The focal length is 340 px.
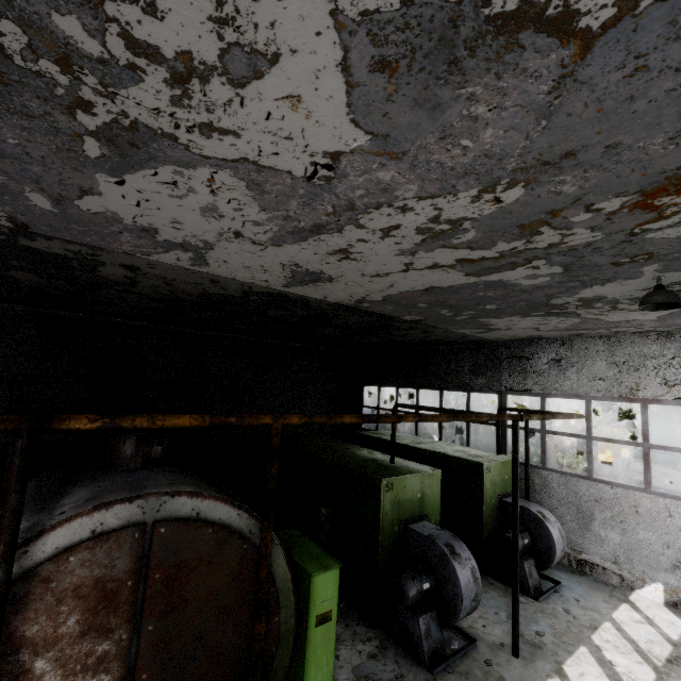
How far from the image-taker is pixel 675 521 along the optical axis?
336 inches

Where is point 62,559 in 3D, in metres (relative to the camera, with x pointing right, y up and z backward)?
(-2.44, -1.92, -2.99)

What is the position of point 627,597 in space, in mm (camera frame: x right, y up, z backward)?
(7369, -6604, -8750)

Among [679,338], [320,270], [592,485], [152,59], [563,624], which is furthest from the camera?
[592,485]

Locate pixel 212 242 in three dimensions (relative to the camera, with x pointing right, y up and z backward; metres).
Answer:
(-1.89, 1.45, -5.01)

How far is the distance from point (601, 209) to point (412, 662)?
7863 mm

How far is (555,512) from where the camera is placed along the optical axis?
419 inches

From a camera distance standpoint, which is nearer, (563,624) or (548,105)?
(548,105)

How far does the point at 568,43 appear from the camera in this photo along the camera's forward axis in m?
1.88

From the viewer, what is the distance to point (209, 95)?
2.39 meters

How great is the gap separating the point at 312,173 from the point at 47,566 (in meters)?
4.19

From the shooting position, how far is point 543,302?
23.3ft

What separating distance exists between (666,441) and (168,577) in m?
16.1

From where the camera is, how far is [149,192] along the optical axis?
12.2 ft

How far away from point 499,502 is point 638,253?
26.4 ft

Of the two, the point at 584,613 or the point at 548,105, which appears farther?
the point at 584,613

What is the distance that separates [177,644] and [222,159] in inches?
189

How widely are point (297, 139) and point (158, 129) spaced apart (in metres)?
1.13

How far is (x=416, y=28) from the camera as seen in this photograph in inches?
73.1

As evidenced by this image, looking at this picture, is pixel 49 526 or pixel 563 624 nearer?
pixel 49 526

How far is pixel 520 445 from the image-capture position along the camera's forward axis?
35062 millimetres

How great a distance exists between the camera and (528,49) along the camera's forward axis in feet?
6.34

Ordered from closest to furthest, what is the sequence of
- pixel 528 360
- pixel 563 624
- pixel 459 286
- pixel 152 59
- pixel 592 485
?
pixel 152 59, pixel 459 286, pixel 563 624, pixel 592 485, pixel 528 360
